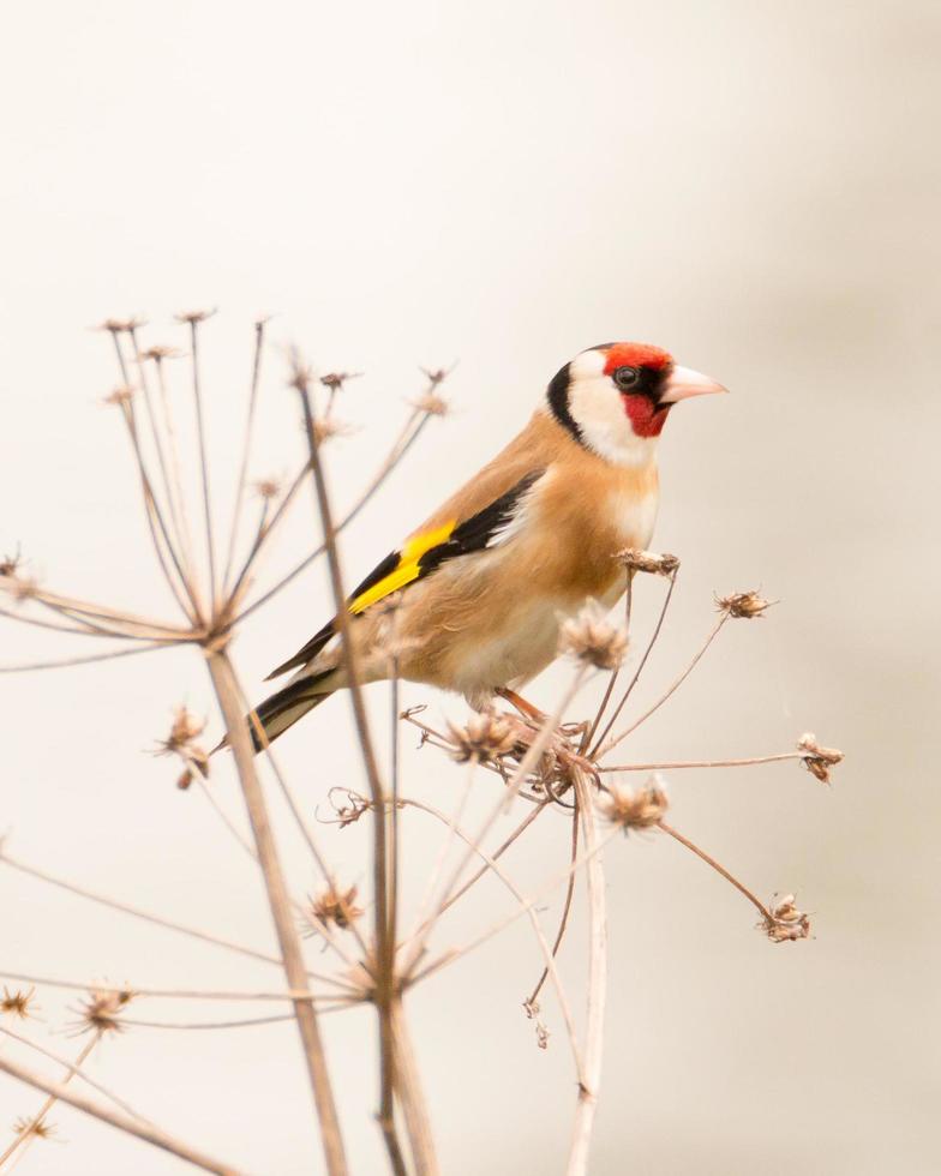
<question>Give an estimate of the overall length of the dried plant stem at (498, 809). I need it in m.</question>
<answer>0.07 meters</answer>
<question>How long is the brown stalk at (204, 460) at its longest point in m?</question>
<answer>0.06 meters</answer>
<question>the dried seed pod at (593, 639) broader than 0.03 meters</question>
<answer>no</answer>
